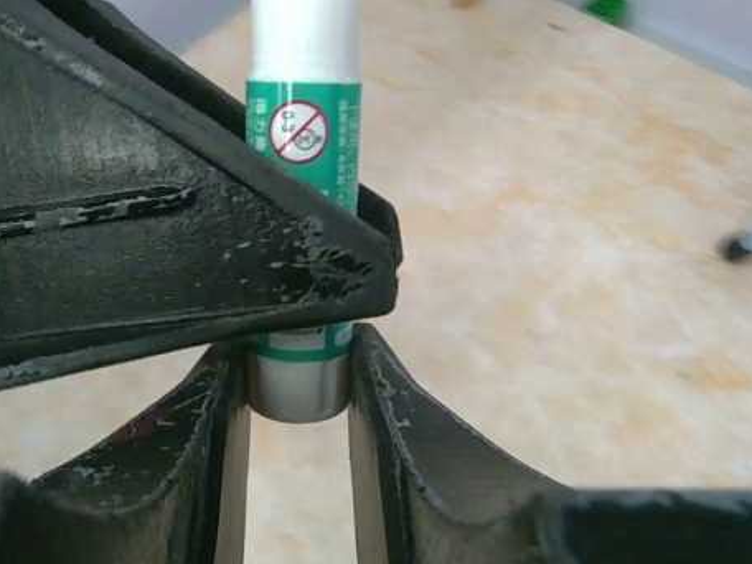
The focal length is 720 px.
Approach-axis distance from fingertips to the green glue stick located at <305, 79>, please.
=> 0.9 cm
